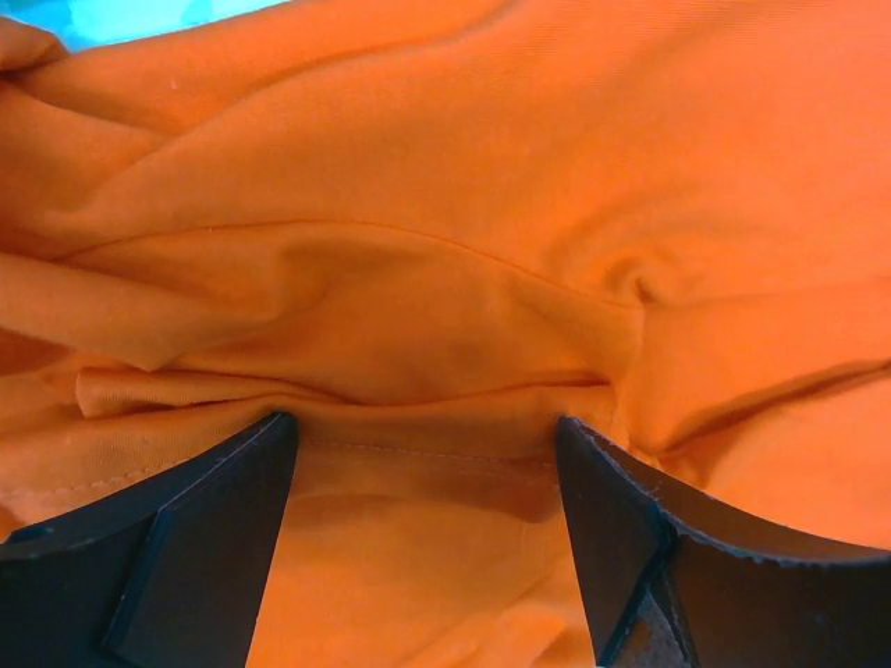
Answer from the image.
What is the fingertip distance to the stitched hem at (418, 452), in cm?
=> 1.0 cm
